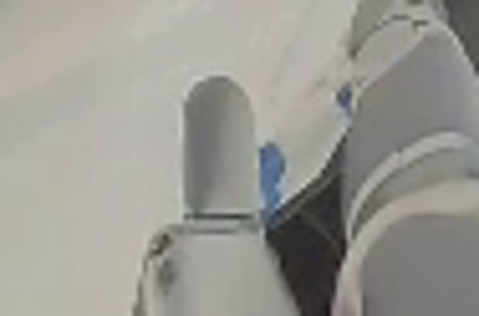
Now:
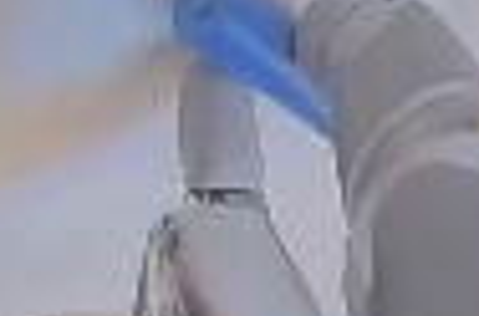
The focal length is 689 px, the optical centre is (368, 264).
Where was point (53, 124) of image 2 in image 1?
out of view
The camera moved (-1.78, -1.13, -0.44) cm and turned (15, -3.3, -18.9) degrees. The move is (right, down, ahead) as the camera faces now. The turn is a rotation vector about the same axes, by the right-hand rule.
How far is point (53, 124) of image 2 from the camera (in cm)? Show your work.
In image 1: out of view, so can't triangulate
Estimated depth: about 13.1 cm
